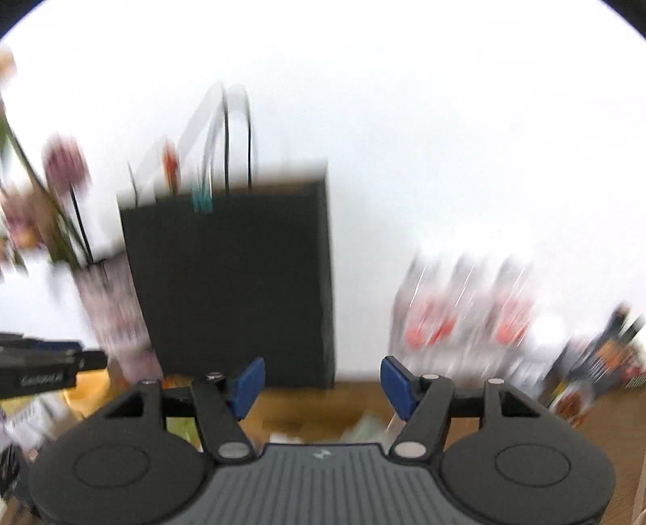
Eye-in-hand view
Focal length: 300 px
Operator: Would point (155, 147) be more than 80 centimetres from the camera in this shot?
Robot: no
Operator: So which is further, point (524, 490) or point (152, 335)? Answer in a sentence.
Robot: Point (152, 335) sits farther back.
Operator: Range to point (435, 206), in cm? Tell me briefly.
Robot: Somewhere near 34.8 centimetres.
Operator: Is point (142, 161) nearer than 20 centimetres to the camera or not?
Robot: no
